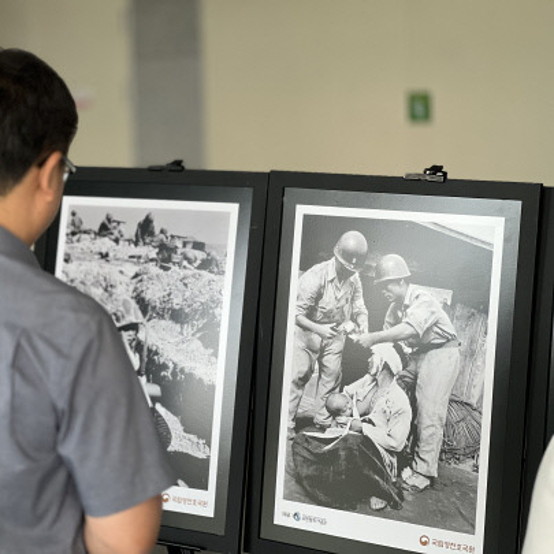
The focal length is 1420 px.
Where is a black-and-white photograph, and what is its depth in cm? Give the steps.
Location: (164, 313)
Edge pixels: (132, 199), (211, 513)
Span in pixels = √((211 - 132)² + (513 - 199)²) = 324 px
Actual span ≈ 69.0 cm
Depth = focal length · actual span / span in pixels = 1420 · 69.0 / 324 = 302.4 cm
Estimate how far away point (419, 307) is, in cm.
277.1
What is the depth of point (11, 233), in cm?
220.0
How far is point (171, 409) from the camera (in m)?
2.986
